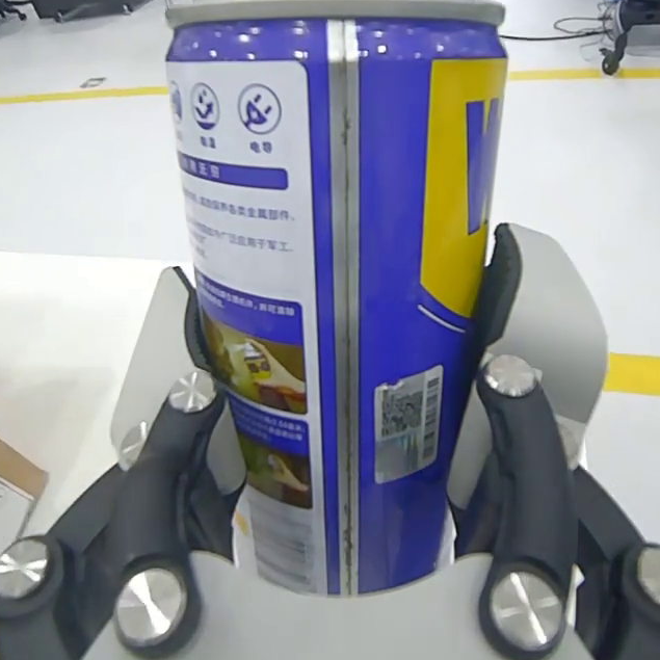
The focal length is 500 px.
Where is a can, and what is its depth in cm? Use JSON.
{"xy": [338, 79], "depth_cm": 7.2}
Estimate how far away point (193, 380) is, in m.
0.089
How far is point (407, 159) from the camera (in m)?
0.079
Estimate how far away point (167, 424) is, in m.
0.082
